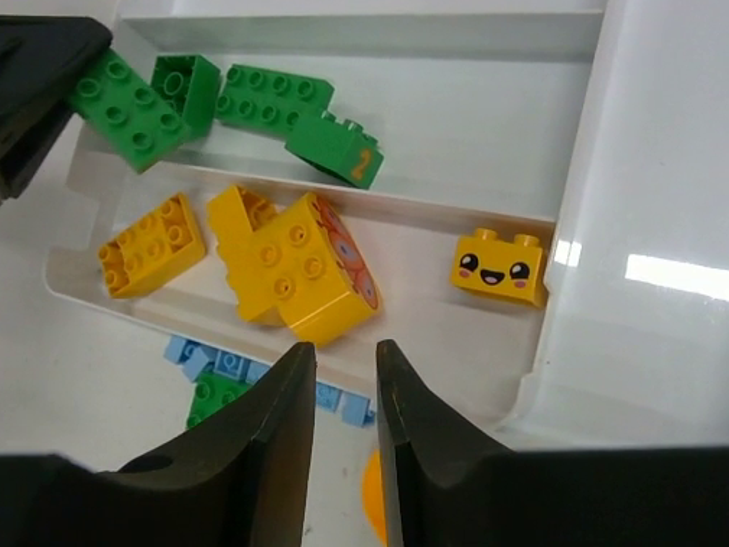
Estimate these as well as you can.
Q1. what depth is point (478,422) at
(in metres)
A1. 0.229 metres

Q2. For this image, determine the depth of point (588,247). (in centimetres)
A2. 22.8 centimetres

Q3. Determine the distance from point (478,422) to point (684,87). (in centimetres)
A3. 15.5 centimetres

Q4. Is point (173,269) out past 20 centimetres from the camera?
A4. yes

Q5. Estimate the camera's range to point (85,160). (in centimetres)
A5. 31.8 centimetres

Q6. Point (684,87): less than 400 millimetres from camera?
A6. yes

